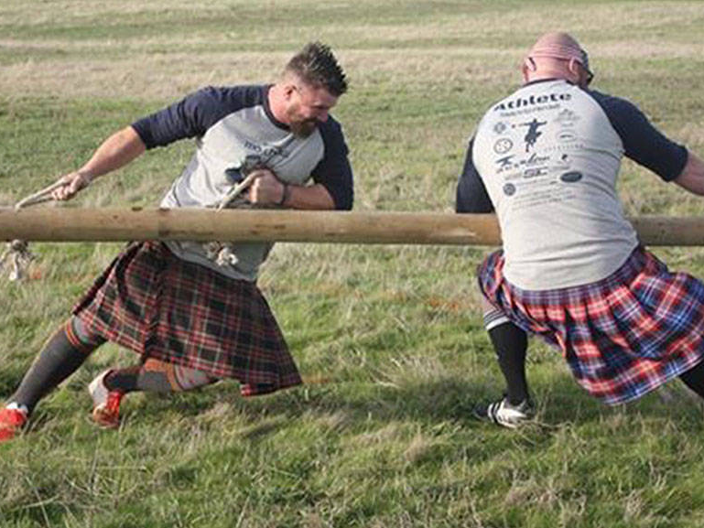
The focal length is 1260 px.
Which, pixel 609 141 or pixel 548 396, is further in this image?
pixel 548 396

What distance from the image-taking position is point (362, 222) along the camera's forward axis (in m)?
4.95

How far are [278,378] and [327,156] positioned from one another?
0.95m

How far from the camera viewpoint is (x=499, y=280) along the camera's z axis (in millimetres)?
5037

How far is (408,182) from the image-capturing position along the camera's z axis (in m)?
12.6

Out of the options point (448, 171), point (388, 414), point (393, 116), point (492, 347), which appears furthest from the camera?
point (393, 116)

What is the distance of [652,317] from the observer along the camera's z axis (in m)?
4.74

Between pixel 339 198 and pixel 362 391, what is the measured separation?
1.10 metres

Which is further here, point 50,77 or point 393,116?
point 50,77

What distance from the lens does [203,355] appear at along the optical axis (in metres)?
5.11

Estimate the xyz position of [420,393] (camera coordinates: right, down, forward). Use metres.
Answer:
(0.31, 0.60, 5.78)

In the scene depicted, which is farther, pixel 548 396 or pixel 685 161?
pixel 548 396

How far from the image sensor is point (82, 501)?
14.3ft

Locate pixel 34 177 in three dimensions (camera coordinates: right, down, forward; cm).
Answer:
(-334, -92, 1324)

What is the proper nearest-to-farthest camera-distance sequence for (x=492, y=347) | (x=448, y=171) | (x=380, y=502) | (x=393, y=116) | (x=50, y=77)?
(x=380, y=502) → (x=492, y=347) → (x=448, y=171) → (x=393, y=116) → (x=50, y=77)

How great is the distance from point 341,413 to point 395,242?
0.82m

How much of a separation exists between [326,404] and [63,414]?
113cm

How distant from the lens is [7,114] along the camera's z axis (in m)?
18.2

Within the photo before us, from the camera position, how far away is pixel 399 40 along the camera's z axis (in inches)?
1602

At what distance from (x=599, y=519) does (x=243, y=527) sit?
1.22 metres

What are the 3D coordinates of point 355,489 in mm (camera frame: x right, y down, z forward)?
(13, 804, 4500)

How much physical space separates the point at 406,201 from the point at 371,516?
7.44 metres

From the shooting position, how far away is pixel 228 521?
4.21 m
